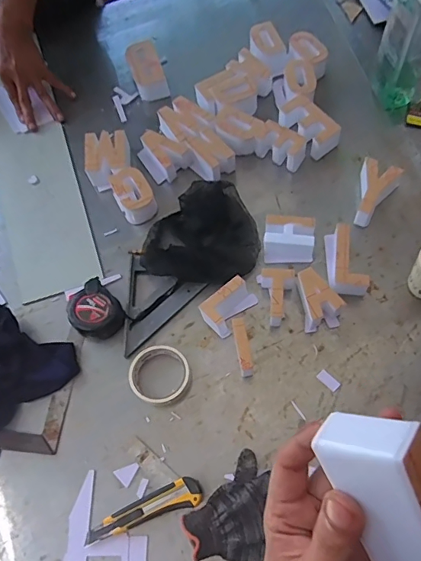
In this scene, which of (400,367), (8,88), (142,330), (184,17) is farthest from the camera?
(184,17)

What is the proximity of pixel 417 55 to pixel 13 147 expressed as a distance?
2.517ft

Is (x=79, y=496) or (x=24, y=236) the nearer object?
(x=79, y=496)

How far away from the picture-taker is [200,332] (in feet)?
2.404

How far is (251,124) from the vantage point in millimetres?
865

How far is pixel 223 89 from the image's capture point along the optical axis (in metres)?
0.903

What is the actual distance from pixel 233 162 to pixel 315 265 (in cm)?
24.5

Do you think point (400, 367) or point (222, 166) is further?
point (222, 166)

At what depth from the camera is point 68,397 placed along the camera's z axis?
70.3 centimetres

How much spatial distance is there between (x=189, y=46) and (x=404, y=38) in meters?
0.455

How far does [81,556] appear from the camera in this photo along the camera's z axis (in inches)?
23.49

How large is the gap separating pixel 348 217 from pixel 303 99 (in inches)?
9.53

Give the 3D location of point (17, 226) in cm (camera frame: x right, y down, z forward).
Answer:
(-33.8, -9.0, 85.9)

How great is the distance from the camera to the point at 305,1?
3.529 feet

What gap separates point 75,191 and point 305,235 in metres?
0.431

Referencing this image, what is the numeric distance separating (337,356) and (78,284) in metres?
0.452

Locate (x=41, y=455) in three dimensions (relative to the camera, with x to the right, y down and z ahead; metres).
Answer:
(-0.247, 0.260, 0.665)

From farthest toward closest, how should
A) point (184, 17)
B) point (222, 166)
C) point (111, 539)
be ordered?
point (184, 17) → point (222, 166) → point (111, 539)

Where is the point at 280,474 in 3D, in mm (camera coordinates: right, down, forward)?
(40, 111, 243)

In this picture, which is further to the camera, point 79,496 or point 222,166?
point 222,166

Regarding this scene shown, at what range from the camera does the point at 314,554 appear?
20.3cm

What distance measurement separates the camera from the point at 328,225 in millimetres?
792

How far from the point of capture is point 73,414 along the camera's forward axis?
2.261ft
